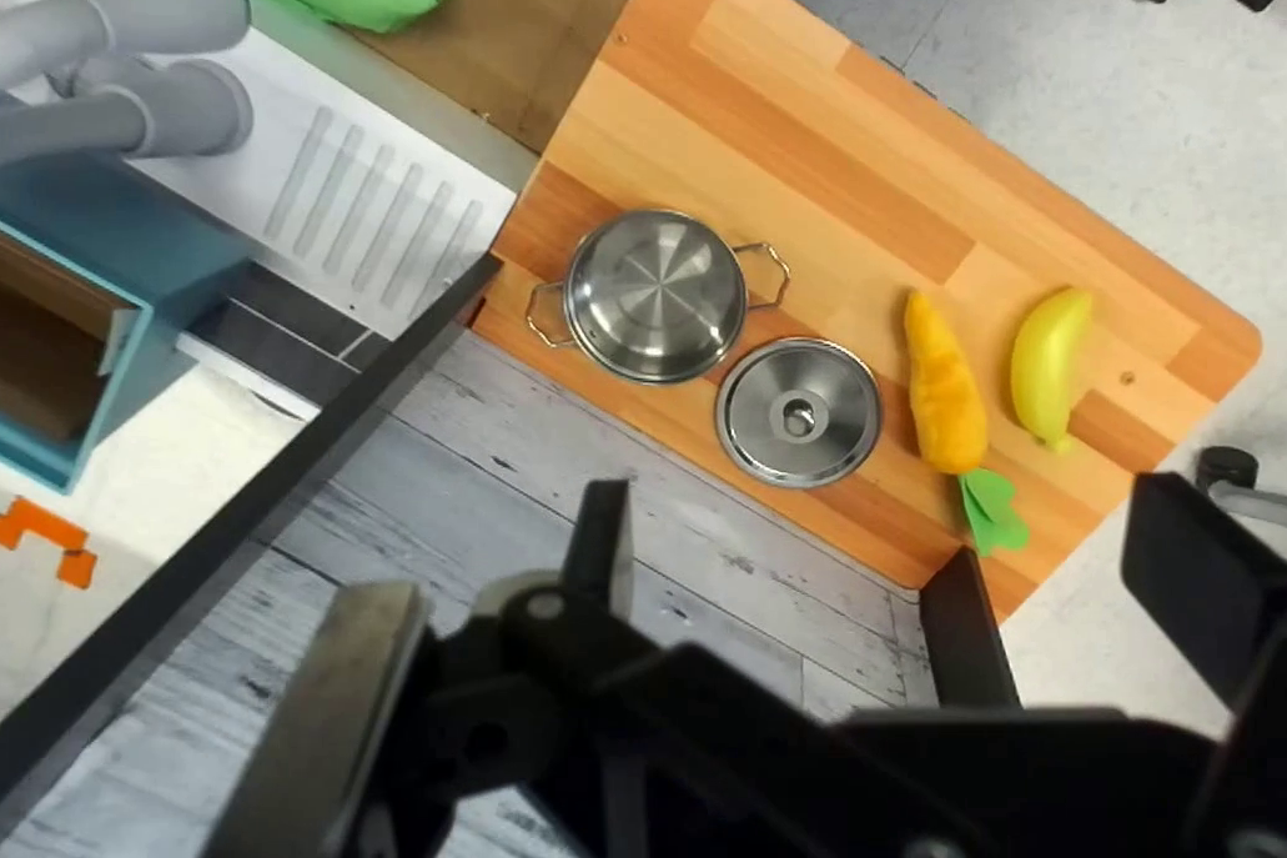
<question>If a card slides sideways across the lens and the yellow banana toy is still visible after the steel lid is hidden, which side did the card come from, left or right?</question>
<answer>left</answer>
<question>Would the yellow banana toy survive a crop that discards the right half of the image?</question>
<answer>no</answer>
